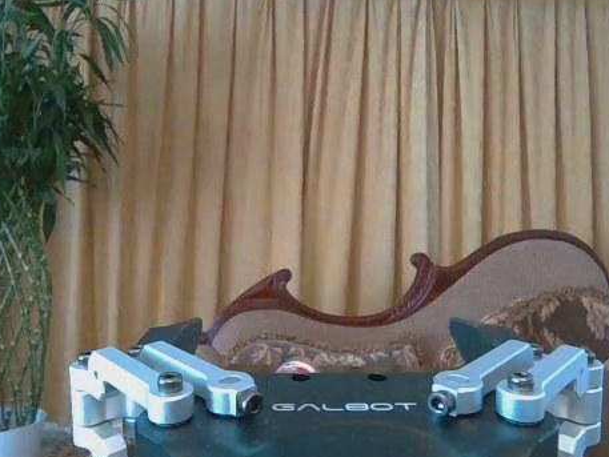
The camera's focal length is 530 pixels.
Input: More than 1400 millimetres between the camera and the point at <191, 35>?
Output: yes
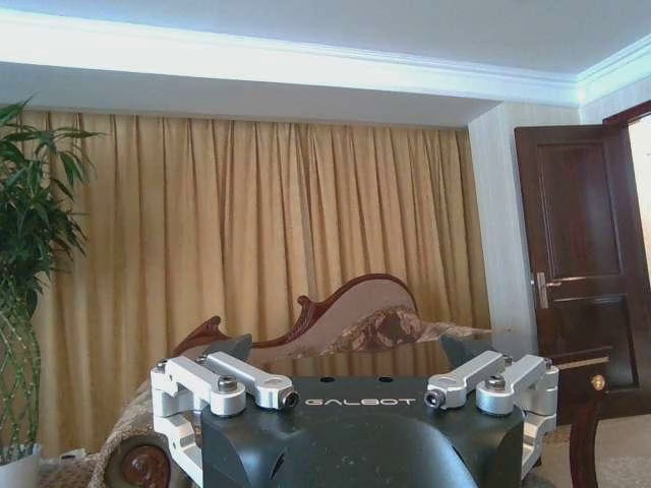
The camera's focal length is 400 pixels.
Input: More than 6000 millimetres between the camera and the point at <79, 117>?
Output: no
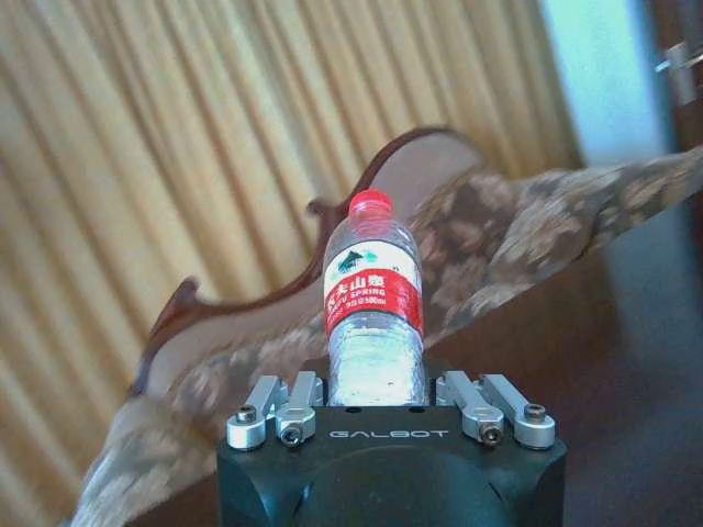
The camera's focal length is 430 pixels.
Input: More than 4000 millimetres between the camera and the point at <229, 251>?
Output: no
